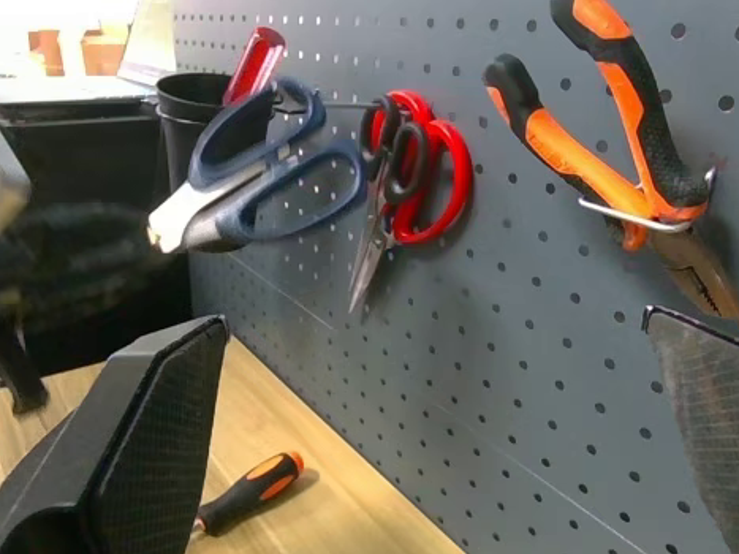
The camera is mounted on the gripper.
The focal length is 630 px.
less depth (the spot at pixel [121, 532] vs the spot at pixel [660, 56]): spot at pixel [121, 532]
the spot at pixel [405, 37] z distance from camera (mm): 352
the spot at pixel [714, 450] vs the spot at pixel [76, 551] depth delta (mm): 24
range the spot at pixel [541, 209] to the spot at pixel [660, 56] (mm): 87
